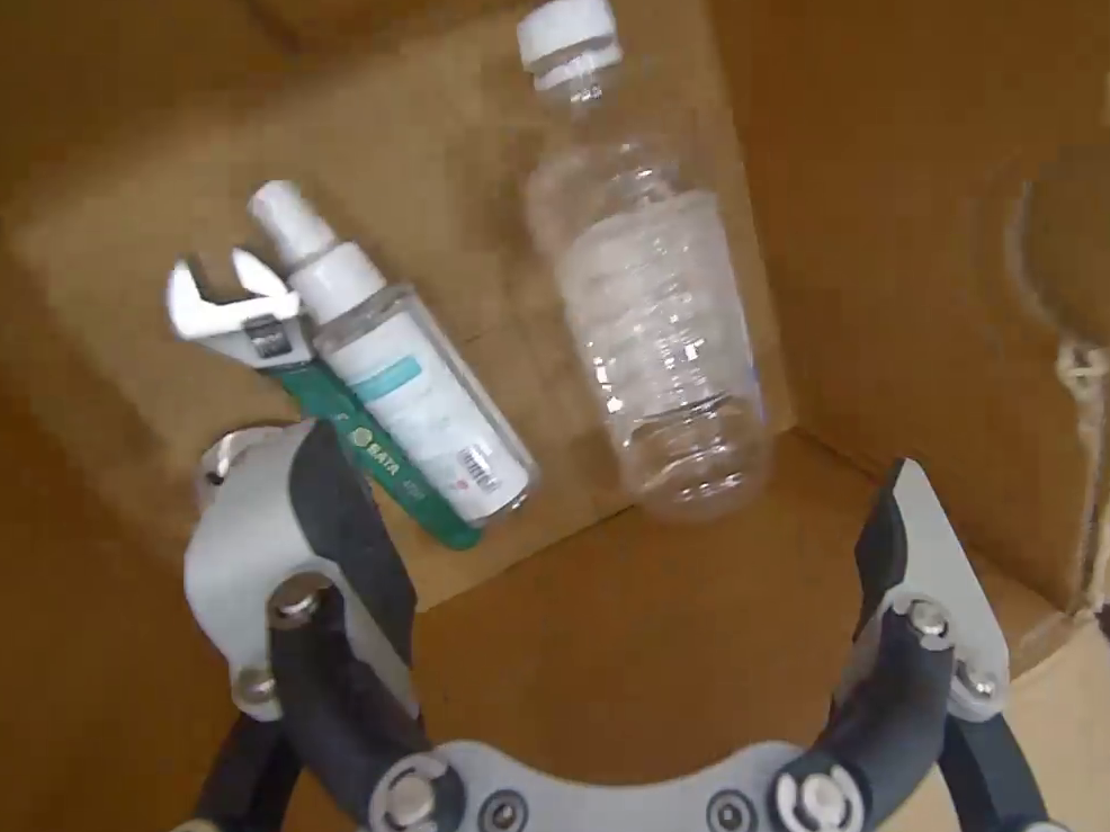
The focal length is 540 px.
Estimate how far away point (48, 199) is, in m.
0.16
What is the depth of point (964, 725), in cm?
7.4
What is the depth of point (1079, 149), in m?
0.10
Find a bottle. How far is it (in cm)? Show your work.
Pixel: (635, 240)
Opposite edges: (546, 5), (732, 508)
Size in the image = sqrt((732 - 546)**2 + (508 - 5)**2) = 536 px
Physical size ~ 18.8 cm
Distance = focal length * physical size / size in the image = 540 * 18.8 / 536 = 18.9 cm
